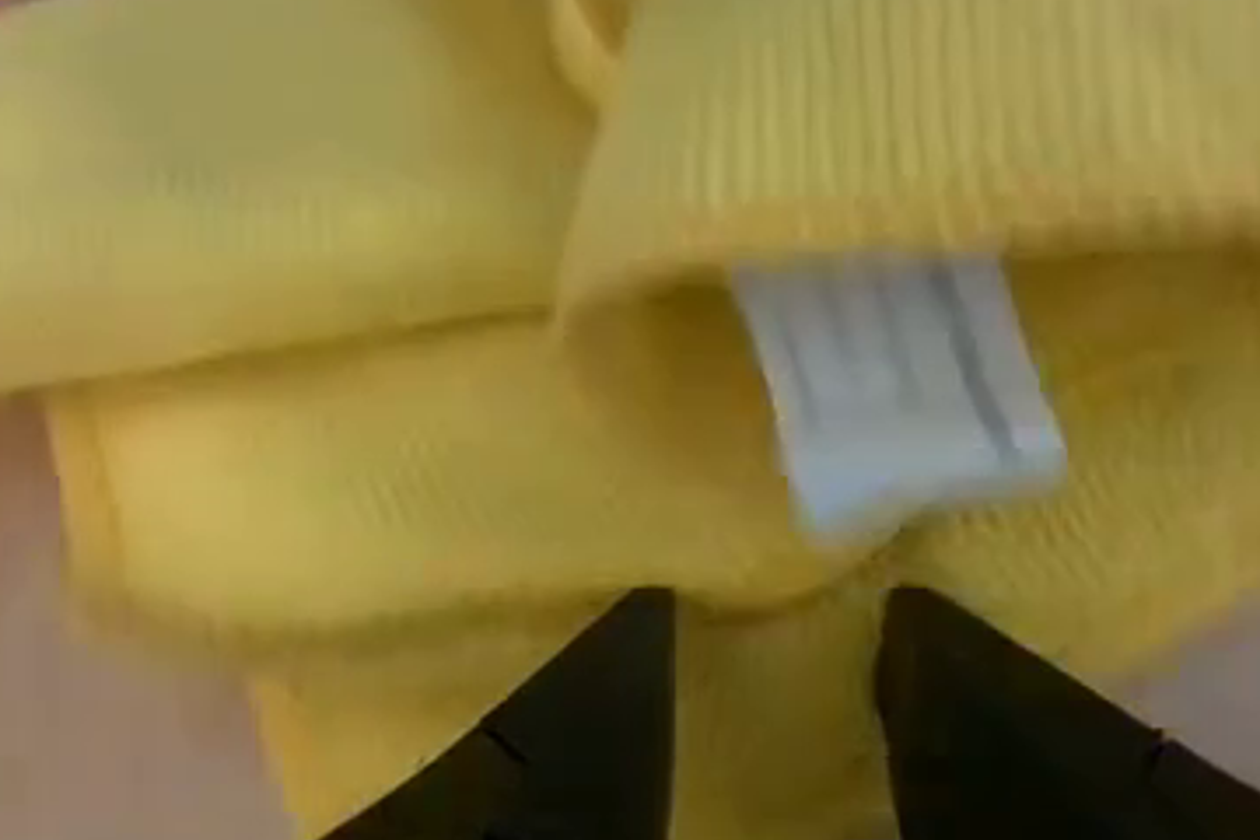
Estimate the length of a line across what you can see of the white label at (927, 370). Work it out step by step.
Actual size ≈ 2.3 cm
Opposite edges: (774, 414), (1024, 343)
Size in the image = √((1024 − 774)² + (414 − 343)²) = 260 px
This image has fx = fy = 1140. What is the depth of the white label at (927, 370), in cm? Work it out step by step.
Distance = focal length × actual size / size in the image = 1140 × 2.3 / 260 = 10.1 cm
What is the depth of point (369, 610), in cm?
11.9
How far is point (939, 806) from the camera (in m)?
0.087
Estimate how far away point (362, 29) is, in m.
0.139
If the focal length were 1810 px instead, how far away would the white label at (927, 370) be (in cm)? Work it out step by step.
Distance = focal length × actual size / size in the image = 1810 × 2.3 / 260 = 16.0 cm
